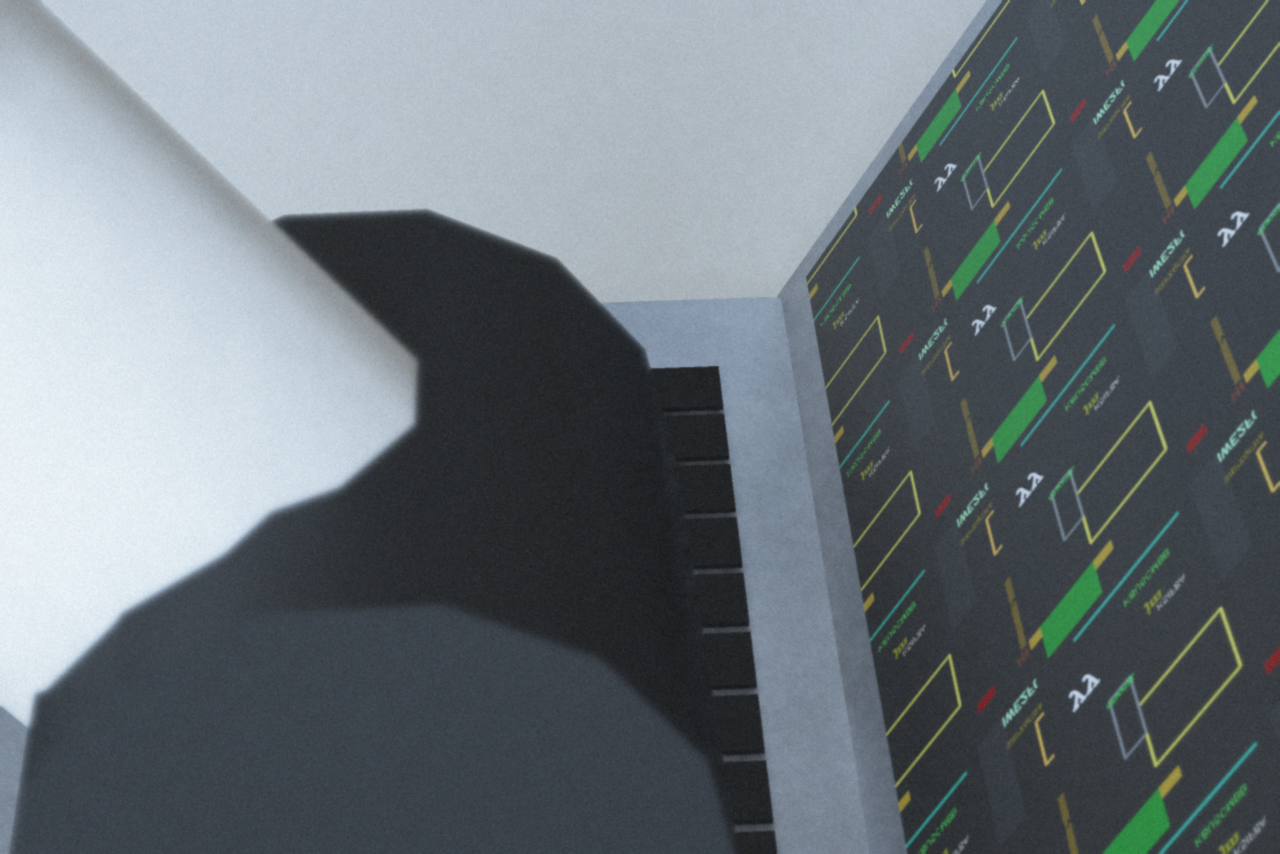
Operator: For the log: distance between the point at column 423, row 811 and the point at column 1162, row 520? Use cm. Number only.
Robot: 25.5
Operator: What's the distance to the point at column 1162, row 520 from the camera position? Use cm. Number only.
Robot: 47.7
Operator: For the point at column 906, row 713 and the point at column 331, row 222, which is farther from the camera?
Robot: point at column 906, row 713
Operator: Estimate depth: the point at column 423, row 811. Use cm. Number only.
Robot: 24.1
